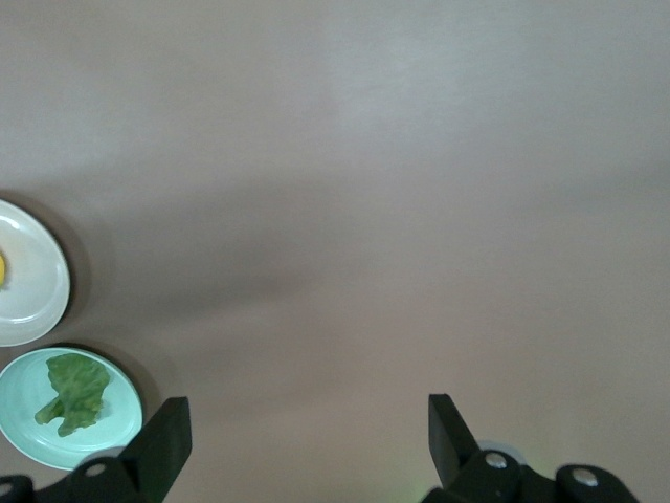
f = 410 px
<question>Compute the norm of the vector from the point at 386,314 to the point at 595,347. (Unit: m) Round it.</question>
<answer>approximately 0.31 m</answer>
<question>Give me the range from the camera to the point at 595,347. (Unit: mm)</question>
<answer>approximately 585 mm</answer>
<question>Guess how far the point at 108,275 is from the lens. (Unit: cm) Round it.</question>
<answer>approximately 54 cm</answer>
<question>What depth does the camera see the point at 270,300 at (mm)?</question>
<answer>approximately 554 mm</answer>
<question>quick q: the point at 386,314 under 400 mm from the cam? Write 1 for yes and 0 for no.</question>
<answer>0</answer>
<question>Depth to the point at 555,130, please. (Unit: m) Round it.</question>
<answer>approximately 0.50 m</answer>
